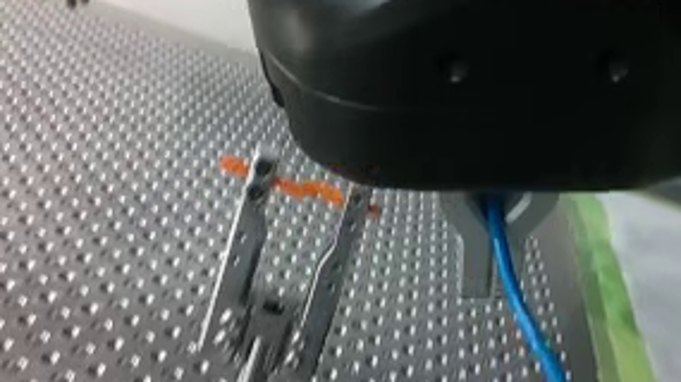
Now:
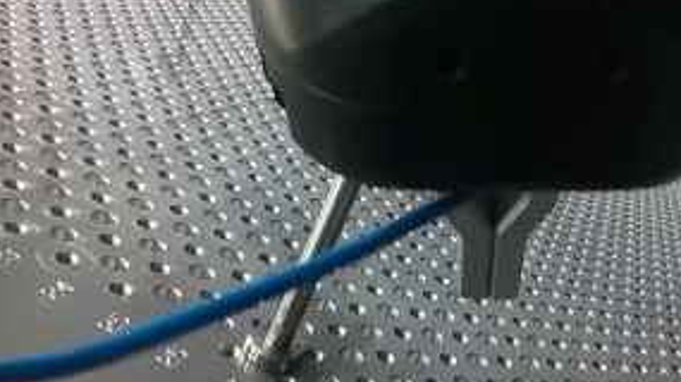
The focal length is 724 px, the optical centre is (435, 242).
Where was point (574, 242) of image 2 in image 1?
[433, 279]
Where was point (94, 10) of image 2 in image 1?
out of view
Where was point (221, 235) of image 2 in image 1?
out of view
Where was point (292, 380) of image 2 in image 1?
out of view
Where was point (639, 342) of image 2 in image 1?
out of view
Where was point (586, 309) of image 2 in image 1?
[457, 370]
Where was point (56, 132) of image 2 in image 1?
out of view
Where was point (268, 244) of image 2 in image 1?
out of view
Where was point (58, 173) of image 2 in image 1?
out of view
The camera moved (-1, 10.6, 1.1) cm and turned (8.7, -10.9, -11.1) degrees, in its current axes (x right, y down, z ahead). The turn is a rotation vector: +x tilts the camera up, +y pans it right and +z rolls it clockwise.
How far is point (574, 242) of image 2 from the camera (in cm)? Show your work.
Match in image 1: (433, 279)
Lens distortion: small
Without the rotation = (433, 279) rotated by (-8.7, 10.9, 11.1) degrees = (555, 405)
Shift in y = 405 − 242 = 163 px
Pixels from centre = 405 − 242 = 163 px
Depth = (focal length × move down − pixels from centre × move ahead) ÷ shift = (724 × 10.6 − 163 × 1.1) ÷ 163 = (7674.4 − 179.3) ÷ 163 = 7495.1 ÷ 163 = 46.0 cm
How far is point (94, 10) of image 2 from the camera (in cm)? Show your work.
Match in image 1: out of view, so can't triangulate
Estimated depth ≈ 45.2 cm
